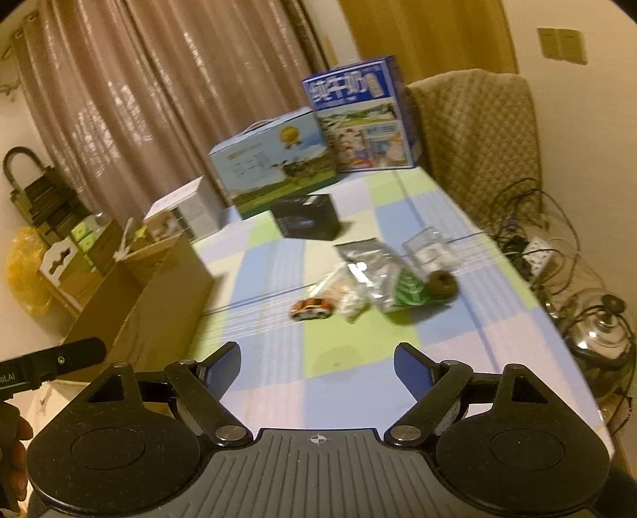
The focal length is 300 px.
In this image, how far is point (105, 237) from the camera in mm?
1186

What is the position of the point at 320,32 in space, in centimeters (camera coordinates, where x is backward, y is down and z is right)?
(-110.1, -118.9, 0.6)

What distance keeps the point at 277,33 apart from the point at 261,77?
0.850 feet

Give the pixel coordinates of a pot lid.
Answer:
(601, 330)

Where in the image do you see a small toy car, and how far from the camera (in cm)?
[311,309], 41.4 cm

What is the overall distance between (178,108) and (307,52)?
731 mm

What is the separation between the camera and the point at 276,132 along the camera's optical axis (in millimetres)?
631

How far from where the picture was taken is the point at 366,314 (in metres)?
0.40

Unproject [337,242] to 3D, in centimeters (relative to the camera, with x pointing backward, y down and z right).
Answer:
(-54.3, -5.9, 3.5)

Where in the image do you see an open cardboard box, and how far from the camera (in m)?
(159, 295), 0.419 m

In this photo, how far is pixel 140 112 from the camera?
1281 mm

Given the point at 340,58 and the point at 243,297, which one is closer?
the point at 243,297

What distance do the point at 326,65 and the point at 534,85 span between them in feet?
3.35

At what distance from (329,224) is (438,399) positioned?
485 mm

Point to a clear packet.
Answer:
(426, 249)

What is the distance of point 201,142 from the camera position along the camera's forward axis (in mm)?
1427

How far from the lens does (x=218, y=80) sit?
1256 millimetres

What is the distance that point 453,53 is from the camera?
23.13 inches

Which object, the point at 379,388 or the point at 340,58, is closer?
the point at 379,388

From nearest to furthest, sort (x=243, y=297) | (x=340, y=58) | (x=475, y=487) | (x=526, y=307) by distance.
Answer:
(x=475, y=487) < (x=526, y=307) < (x=243, y=297) < (x=340, y=58)

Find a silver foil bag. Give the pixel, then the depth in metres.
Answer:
(366, 259), 0.426 metres

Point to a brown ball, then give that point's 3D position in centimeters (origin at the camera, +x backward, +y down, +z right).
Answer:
(440,281), at (-37.2, 0.9, 16.2)

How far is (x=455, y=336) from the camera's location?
317 millimetres
